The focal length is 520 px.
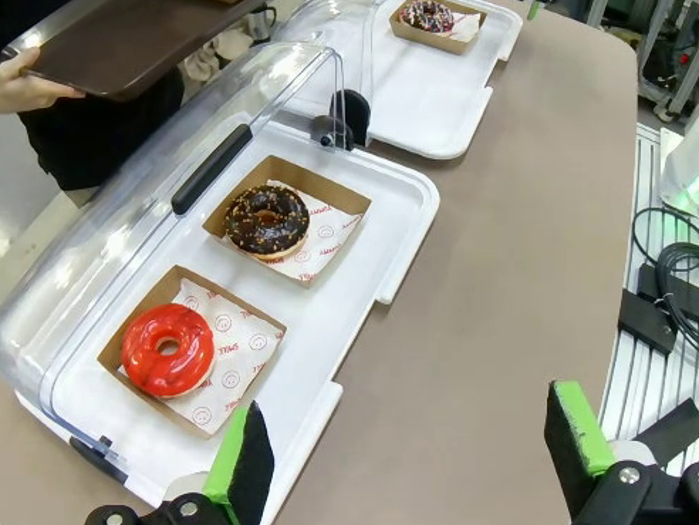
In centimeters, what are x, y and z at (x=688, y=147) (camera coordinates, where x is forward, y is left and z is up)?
(85.6, -67.5, 22.8)

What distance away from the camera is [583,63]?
3.393ft

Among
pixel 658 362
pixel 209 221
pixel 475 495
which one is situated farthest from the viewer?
pixel 658 362

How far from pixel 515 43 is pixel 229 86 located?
746 millimetres

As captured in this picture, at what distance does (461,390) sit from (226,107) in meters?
0.386

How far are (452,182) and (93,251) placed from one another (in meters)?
0.490

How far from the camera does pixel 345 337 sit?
1.727 ft

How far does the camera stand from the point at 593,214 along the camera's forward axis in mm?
736

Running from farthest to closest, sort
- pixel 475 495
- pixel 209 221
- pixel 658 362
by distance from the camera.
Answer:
pixel 658 362, pixel 209 221, pixel 475 495

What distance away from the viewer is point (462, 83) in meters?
0.873

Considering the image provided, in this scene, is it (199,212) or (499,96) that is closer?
(199,212)

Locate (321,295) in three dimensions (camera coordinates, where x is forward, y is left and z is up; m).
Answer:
(0.553, 0.030, -0.035)

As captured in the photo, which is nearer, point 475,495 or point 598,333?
point 475,495

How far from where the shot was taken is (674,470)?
649 millimetres

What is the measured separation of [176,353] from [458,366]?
0.952ft

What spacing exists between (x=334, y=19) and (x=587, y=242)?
467 mm

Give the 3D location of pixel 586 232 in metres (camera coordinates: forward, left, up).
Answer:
(0.706, -0.349, 0.044)

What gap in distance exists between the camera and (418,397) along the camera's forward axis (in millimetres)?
506

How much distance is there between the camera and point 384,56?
88.7cm

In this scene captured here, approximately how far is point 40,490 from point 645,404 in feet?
2.772

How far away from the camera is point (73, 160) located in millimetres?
743

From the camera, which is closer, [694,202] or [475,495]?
[475,495]

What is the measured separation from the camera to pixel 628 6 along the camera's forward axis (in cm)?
197.7
